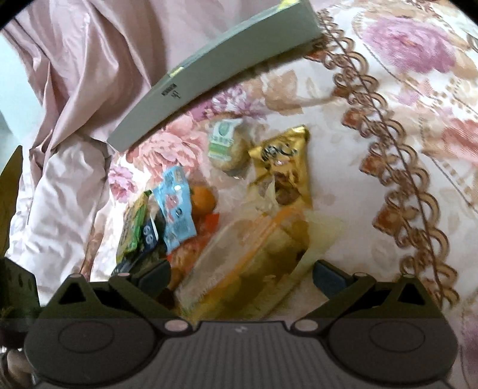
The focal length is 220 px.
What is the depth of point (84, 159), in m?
0.409
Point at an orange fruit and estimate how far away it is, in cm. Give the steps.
Position in the image: (203, 200)
Edges: (191, 201), (215, 199)
Span in pixels = √((215 − 191)² + (201 − 199)²) = 24 px
Physical span ≈ 2.6 cm
Depth = focal length × physical span / span in pixels = 220 × 2.6 / 24 = 23.8 cm
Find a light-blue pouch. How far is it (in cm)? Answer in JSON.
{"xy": [173, 192], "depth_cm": 23.1}
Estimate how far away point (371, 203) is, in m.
0.140
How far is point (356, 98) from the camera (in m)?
0.166
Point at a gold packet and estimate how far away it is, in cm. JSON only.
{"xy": [279, 158], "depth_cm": 19.7}
